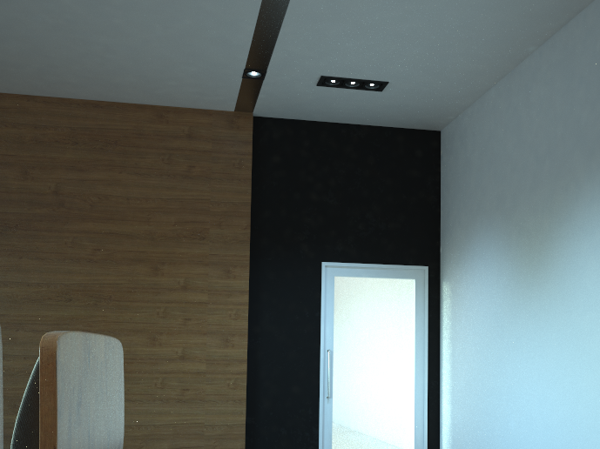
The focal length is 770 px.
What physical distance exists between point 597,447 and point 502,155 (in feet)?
9.58

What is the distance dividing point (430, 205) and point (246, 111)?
7.41 ft

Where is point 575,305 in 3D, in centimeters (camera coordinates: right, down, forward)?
(203, 60, 557)

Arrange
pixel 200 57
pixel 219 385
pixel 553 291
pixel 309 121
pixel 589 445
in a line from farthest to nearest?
pixel 309 121 > pixel 219 385 > pixel 200 57 > pixel 553 291 > pixel 589 445

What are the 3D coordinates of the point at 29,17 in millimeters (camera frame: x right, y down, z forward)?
(-2091, -1587, 6252)

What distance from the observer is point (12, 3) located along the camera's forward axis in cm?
601

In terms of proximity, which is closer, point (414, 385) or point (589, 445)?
point (589, 445)

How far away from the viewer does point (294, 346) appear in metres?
8.11

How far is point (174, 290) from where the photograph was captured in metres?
7.91

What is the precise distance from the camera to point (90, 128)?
26.4 feet

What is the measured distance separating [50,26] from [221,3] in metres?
1.48

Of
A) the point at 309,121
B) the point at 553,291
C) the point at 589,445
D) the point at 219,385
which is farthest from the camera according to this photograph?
the point at 309,121

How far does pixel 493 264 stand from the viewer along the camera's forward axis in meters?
7.09

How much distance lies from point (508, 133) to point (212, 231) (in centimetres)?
313

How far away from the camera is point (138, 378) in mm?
7703

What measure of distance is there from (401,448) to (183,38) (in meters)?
4.71

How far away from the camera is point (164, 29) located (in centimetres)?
637

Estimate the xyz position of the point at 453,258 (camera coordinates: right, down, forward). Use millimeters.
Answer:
(1630, 355, 8143)

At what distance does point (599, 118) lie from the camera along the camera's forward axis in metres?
5.44

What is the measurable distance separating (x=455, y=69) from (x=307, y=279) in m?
2.68

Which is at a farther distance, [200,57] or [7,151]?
[7,151]

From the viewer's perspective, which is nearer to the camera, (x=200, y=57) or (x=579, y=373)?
(x=579, y=373)

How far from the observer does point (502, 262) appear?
6882 millimetres
